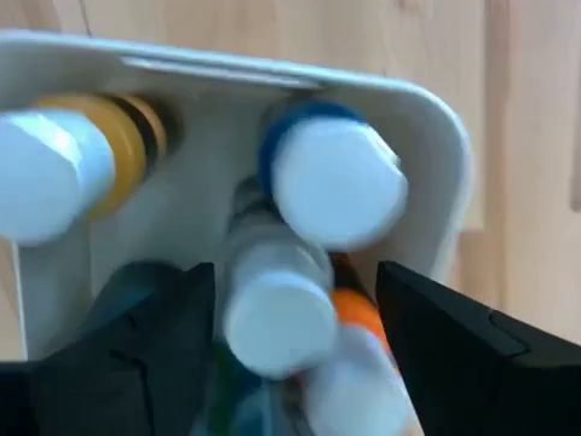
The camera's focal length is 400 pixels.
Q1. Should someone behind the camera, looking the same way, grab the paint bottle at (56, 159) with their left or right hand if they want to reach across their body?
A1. Right.

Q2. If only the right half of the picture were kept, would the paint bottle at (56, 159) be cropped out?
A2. Yes.

